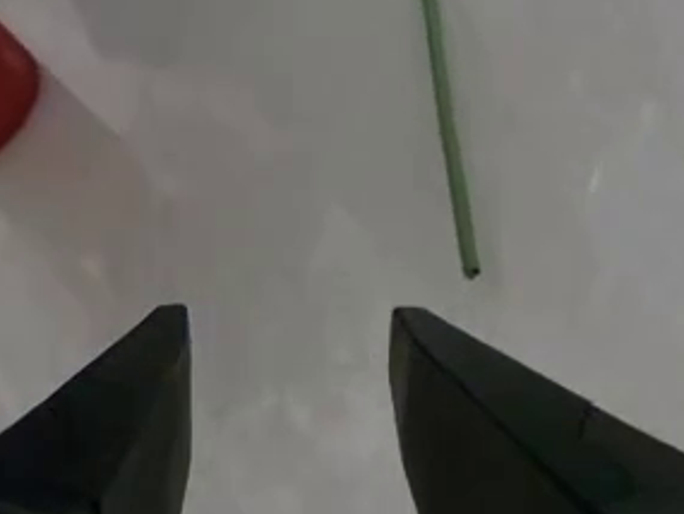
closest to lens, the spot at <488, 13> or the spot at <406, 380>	the spot at <406, 380>
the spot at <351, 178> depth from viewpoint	23.3 centimeters
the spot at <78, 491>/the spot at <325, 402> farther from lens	the spot at <325, 402>
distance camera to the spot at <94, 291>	24.5 centimeters
